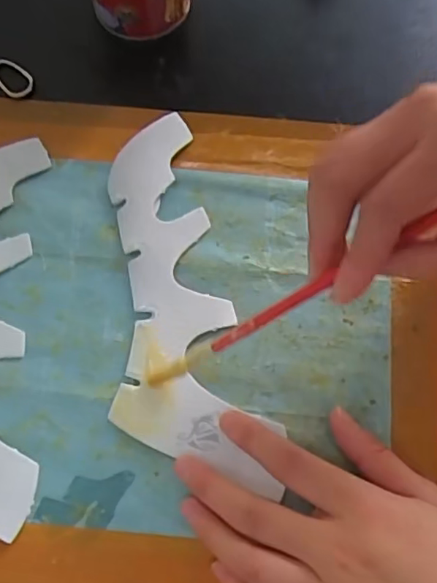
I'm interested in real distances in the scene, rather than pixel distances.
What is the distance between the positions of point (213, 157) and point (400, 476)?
0.679ft

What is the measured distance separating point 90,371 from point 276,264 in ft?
0.396

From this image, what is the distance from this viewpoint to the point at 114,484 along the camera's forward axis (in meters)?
0.284

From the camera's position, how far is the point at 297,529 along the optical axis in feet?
0.815

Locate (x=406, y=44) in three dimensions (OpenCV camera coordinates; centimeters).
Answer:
(12.2, -16.1, 37.7)

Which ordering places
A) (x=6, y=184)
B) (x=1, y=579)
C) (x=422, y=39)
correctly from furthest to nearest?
(x=422, y=39), (x=6, y=184), (x=1, y=579)

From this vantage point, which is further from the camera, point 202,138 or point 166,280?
point 202,138

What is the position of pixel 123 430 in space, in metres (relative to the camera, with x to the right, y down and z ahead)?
(-0.049, 0.073, 0.290)

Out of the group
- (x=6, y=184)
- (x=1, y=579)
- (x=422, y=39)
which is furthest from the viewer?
(x=422, y=39)

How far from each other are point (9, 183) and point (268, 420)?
20.4 centimetres

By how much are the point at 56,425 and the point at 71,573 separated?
0.072 metres

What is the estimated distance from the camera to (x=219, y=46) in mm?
385

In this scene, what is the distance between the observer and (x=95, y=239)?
326mm

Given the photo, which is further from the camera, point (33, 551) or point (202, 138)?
point (202, 138)

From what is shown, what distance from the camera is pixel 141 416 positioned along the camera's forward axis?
0.951 ft

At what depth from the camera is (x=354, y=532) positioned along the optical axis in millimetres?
247

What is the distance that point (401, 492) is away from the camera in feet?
0.871

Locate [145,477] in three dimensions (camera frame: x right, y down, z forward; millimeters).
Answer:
(-38, 95, 286)

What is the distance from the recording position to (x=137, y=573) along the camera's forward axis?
27.0 cm

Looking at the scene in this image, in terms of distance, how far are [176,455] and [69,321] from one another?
9.4 centimetres

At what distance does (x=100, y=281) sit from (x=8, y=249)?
0.058 meters

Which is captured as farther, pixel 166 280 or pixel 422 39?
pixel 422 39

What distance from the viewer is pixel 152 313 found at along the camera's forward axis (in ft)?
1.017
